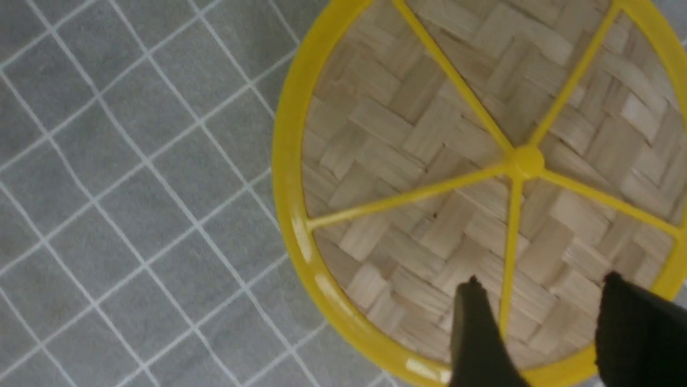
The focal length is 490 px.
1. distance camera the spot at [203, 322]
approx. 30.9 cm
2. Say the depth of the lid seen at [430, 160].
approx. 23.3 cm
3. Quick one: depth of the spot at [84, 73]?
approx. 29.9 cm
4. Out of the spot at [433, 221] and the spot at [220, 302], which one is the farther away?
the spot at [220, 302]
5. Say which is nearer to the lens: the spot at [7, 169] or the spot at [350, 317].
the spot at [350, 317]
6. the depth at the spot at [117, 141]?
approx. 30.1 cm
7. What distance separates the spot at [350, 317] from the lid seen at [430, 160]?
approx. 8.4 cm
